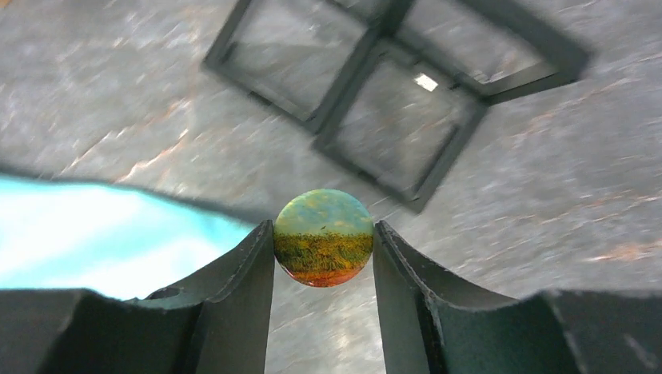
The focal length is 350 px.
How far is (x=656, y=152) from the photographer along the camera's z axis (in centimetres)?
19.5

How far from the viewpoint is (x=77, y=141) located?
190mm

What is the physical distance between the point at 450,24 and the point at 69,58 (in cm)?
20.6

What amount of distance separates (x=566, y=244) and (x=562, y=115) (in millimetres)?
74

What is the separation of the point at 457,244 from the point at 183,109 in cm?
17.2

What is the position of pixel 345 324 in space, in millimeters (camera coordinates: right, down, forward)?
(9, 82, 204)

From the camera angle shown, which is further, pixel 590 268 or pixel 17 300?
pixel 590 268

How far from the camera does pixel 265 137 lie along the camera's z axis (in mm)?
191

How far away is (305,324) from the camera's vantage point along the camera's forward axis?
0.668 feet

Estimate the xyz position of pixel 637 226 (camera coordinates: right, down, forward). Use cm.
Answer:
(17.7, 2.3, 19.9)

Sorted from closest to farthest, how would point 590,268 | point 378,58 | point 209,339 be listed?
1. point 209,339
2. point 378,58
3. point 590,268

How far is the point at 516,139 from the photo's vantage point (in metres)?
0.19

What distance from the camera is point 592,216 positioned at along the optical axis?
0.20m

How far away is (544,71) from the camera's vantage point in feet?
0.41

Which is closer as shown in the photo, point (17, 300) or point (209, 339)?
point (17, 300)

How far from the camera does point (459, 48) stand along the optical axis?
18.5 cm

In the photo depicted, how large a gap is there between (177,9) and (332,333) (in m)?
0.20

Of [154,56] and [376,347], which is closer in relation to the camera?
[154,56]

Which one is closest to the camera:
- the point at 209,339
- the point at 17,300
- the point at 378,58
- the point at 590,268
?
the point at 17,300

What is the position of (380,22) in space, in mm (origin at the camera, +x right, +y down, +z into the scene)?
(25, -81, 171)

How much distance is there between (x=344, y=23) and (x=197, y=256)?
14.9cm

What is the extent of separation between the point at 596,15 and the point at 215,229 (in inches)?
9.24

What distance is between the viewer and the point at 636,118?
0.19m
